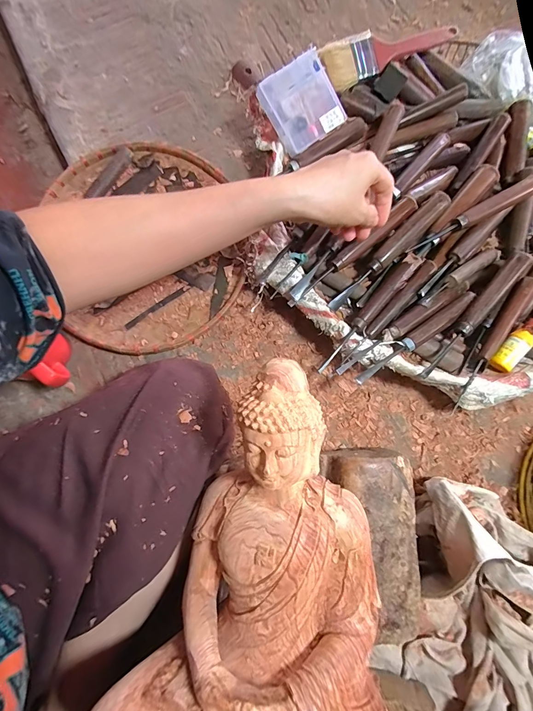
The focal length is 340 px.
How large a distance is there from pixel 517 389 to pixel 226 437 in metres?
0.321

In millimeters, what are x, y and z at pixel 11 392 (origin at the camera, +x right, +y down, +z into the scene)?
(-331, 47, 444)

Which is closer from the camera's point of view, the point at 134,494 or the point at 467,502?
the point at 134,494

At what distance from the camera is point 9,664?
0.781ft

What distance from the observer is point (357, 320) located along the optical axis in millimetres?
387

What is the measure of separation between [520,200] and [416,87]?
209 millimetres

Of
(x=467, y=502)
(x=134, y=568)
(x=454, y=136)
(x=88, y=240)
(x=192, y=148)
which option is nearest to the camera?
(x=88, y=240)

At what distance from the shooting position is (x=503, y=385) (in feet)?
1.233

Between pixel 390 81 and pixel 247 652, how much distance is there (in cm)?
62.4

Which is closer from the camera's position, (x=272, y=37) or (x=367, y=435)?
(x=367, y=435)

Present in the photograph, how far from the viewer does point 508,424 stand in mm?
440

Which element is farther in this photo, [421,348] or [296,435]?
[421,348]

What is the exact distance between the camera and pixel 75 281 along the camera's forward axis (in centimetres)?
24.6

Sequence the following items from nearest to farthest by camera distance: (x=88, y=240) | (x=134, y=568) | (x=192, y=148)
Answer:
(x=88, y=240) → (x=134, y=568) → (x=192, y=148)

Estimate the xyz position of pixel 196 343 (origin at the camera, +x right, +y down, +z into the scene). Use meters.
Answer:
(-0.094, -0.016, 0.460)

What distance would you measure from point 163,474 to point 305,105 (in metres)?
0.470

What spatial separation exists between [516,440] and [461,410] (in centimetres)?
7.7

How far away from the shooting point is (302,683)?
224mm

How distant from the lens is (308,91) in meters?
0.435

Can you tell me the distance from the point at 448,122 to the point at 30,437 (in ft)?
2.021

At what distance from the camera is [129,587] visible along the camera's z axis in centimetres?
29.8

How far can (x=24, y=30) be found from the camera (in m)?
0.573

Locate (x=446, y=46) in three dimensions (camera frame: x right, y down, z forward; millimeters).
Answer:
(258, -442, 491)
